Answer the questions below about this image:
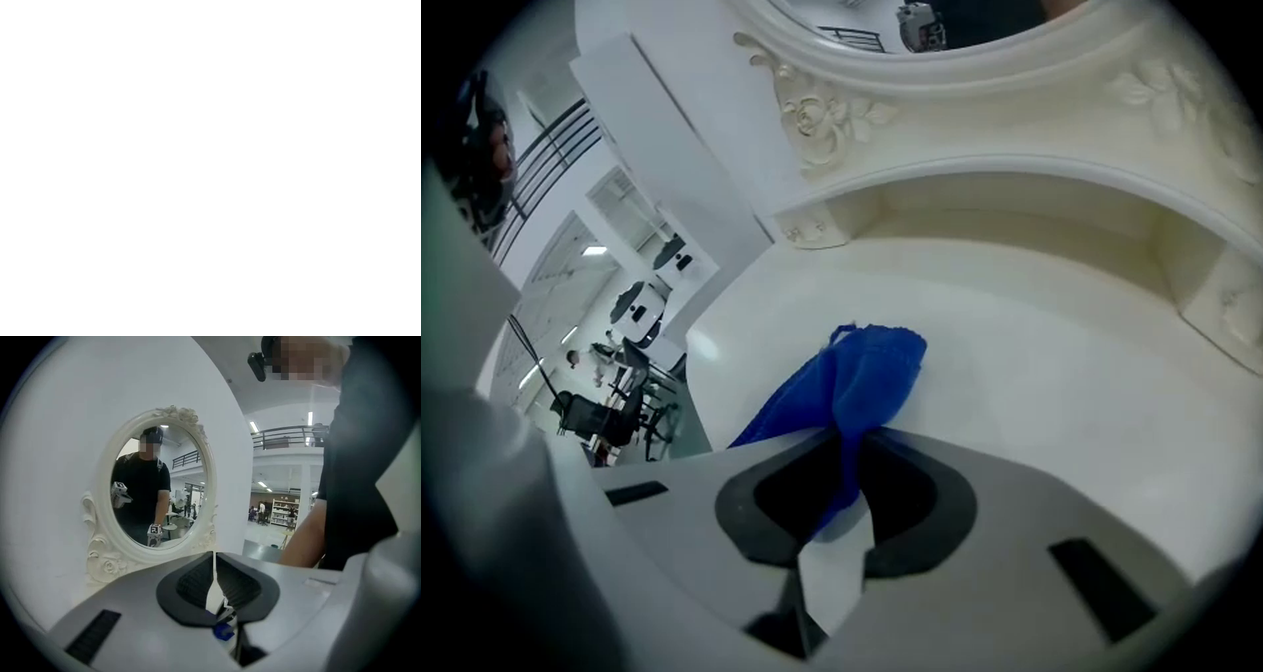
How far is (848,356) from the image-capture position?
0.369 ft

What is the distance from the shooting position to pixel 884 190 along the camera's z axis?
0.274 m

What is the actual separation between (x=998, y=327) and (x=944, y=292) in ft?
0.177

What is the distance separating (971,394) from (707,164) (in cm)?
98.1

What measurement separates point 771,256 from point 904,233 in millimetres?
308

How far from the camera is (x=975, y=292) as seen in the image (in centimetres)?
14.1

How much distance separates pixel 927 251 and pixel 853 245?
11.8 centimetres

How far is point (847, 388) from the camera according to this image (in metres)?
0.105

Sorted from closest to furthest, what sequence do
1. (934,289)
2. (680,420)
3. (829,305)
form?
(934,289) < (829,305) < (680,420)

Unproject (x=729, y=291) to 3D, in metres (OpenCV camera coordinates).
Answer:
(-0.262, -0.102, 0.425)

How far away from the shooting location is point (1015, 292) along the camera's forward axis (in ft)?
0.406

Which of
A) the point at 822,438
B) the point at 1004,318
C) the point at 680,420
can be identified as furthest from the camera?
the point at 680,420

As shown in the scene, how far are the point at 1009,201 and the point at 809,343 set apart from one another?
0.904 ft

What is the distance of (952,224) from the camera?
20.3 centimetres

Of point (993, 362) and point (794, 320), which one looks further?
point (794, 320)

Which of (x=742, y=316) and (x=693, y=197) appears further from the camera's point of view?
(x=693, y=197)

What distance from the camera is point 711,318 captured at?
38.0 cm

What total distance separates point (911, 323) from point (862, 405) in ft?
0.272

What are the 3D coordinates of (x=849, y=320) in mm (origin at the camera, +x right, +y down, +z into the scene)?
(7, -14, 187)

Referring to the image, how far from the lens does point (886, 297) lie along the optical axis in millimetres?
182

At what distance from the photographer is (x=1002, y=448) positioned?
8.0cm

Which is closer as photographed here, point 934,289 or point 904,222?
point 934,289

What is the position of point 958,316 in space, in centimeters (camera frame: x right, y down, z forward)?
(8.8, -1.4, 13.7)
